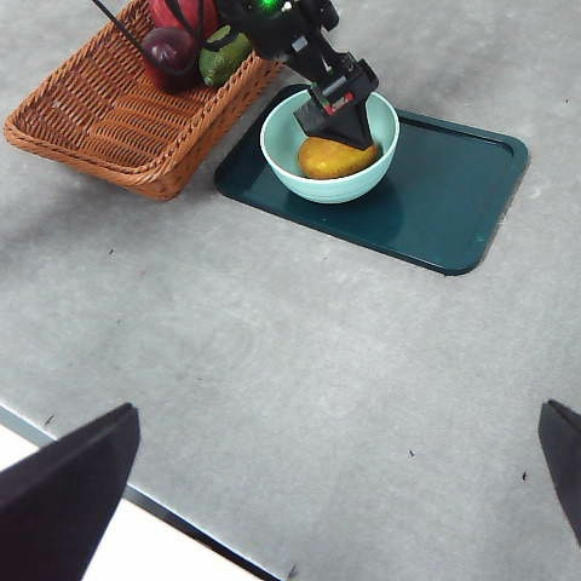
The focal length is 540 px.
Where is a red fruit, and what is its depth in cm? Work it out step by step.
Position in the image: (172, 47)
Opposite edges: (142, 60), (196, 58)
Size in the image = √((196 - 142)² + (60 - 58)²) = 54 px
Physical size ≈ 5.4 cm
Depth = focal length × physical size / size in the image = 540 × 5.4 / 54 = 54.0 cm
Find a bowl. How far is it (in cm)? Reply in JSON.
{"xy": [282, 136], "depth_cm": 49.0}
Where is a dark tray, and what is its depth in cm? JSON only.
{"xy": [432, 214], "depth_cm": 47.8}
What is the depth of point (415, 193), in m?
0.49
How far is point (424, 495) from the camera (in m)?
0.36
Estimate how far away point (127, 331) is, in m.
0.45
